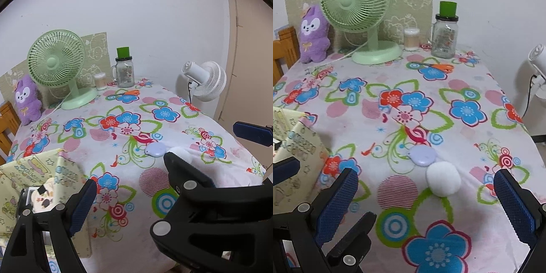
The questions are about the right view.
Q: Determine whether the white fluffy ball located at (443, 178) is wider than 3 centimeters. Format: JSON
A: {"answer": true}
